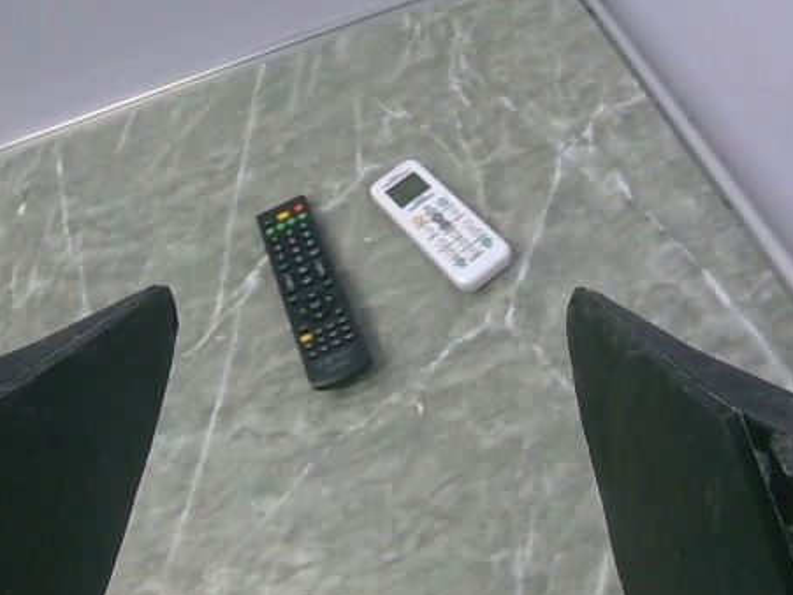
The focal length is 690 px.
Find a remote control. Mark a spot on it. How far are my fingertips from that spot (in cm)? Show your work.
Where the fingertips would meet: at (365, 306), depth ≈ 14.9 cm
Remote control: at (461, 245), depth ≈ 52.2 cm
Forward = object depth - fingertip depth = 52.2 - 14.9 = 37.3 cm
Right of the fingertips ≈ 5.9 cm
Down from the fingertips ≈ 0.1 cm
Distance = √(forward² + right² + down²) = √(37.3² + 5.9² + 0.1²) = 37.8 cm
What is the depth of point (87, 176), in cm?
70.2
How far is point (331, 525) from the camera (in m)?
0.447
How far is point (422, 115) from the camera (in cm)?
64.2
